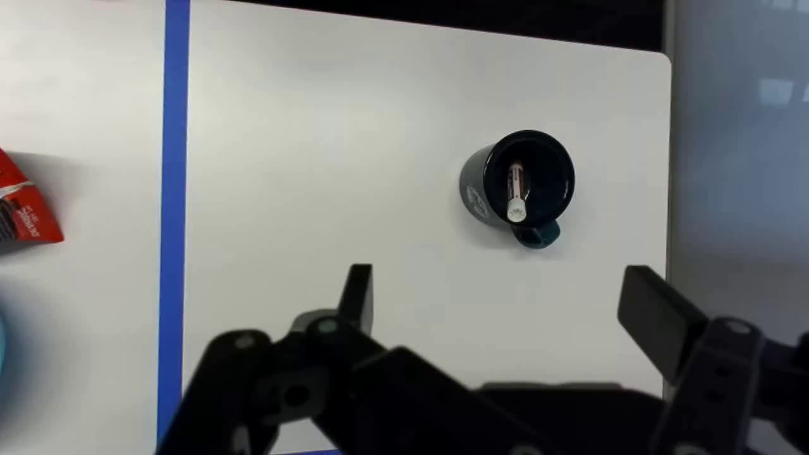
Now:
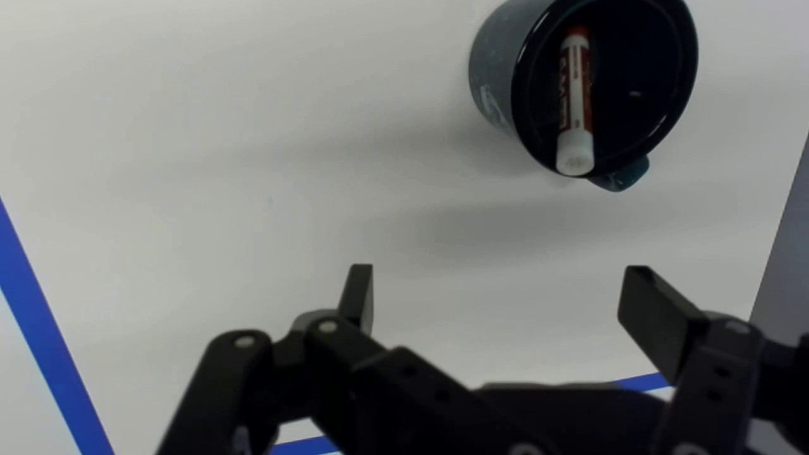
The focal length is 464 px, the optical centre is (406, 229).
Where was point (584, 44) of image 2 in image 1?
[520, 168]
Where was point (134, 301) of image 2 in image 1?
[242, 312]
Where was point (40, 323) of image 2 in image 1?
[179, 321]
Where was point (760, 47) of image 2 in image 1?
[623, 185]
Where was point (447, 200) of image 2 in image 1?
[447, 261]
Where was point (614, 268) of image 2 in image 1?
[561, 323]
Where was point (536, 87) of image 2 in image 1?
[496, 187]
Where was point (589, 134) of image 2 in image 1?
[523, 201]
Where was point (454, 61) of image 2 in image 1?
[452, 179]
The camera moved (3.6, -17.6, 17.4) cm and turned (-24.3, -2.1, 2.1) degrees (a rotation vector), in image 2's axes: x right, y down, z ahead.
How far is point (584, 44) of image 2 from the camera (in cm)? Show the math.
In image 1: (520, 168)
Lens distortion: small
Without the rotation = (520, 168) rotated by (24.3, 2.1, -2.1) degrees = (553, -66)
Shift in y = -66 - 44 = -110 px
Pixels from centre = -66 - 229 = -295 px
Depth = (focal length × move down - pixels from centre × move ahead) / shift = (464 × (-17.6) - (-295) × 17.4) / (-110) = (-8166.4 - (-5133)) / (-110) = -3033.4 / (-110) = 27.6 cm
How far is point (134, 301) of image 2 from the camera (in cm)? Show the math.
In image 1: (242, 312)
Lens distortion: small
Without the rotation = (242, 312) rotated by (24.3, 2.1, -2.1) degrees = (259, 118)
Shift in y = 118 - 301 = -183 px
Pixels from centre = 118 - 229 = -111 px
Depth = (focal length × move down - pixels from centre × move ahead) / shift = (464 × (-17.6) - (-111) × 17.4) / (-183) = (-8166.4 - (-1931.4)) / (-183) = -6235 / (-183) = 34.1 cm
